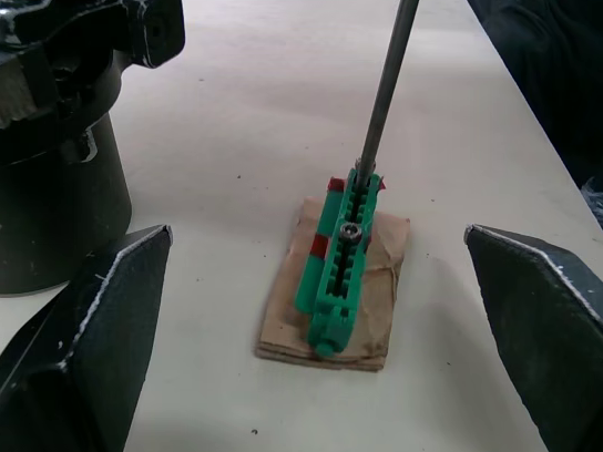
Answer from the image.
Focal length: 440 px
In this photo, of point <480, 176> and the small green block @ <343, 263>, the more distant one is point <480, 176>.
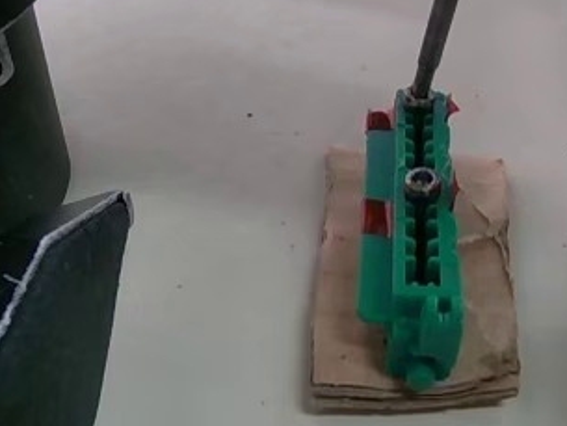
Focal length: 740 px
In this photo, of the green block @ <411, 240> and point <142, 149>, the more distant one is point <142, 149>.
